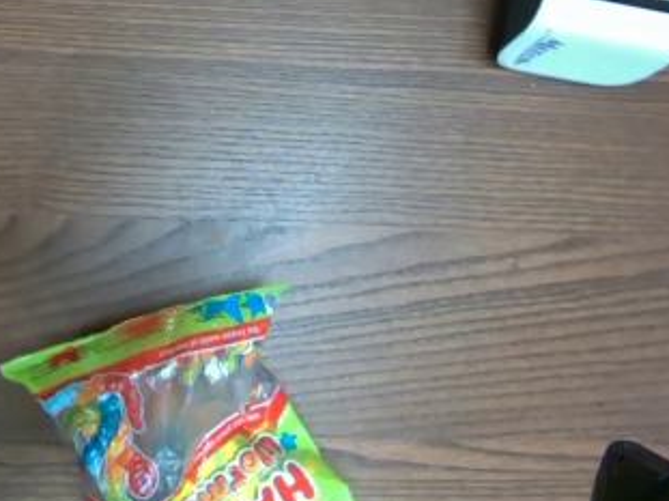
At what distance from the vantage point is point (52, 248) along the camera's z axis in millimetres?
359

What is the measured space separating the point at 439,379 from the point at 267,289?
0.117m

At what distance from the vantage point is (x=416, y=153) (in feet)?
1.370

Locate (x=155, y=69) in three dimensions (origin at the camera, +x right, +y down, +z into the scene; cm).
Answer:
(-10.0, -10.0, 37.5)

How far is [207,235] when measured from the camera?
15.08 inches

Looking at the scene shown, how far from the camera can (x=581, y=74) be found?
0.431 meters

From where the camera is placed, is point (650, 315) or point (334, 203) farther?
point (650, 315)

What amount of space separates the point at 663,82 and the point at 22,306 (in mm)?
403

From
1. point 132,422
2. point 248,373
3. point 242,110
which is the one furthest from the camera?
point 242,110

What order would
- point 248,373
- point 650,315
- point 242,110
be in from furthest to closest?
point 650,315 → point 242,110 → point 248,373

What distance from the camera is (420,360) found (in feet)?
1.370

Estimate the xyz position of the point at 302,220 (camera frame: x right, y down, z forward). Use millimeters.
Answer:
(-20, -17, 398)

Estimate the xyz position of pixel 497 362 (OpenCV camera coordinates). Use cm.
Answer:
(9.2, 6.5, 43.1)

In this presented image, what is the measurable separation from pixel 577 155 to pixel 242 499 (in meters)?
0.280

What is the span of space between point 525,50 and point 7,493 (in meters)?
0.370

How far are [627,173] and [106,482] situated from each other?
0.349 metres

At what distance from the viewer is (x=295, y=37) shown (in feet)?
1.305

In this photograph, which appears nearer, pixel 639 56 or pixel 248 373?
pixel 248 373

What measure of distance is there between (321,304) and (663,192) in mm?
224

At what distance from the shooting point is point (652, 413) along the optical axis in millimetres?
459

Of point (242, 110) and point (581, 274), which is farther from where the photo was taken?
point (581, 274)

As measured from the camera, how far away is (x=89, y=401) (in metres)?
0.309

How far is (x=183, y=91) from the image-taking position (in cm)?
38.0
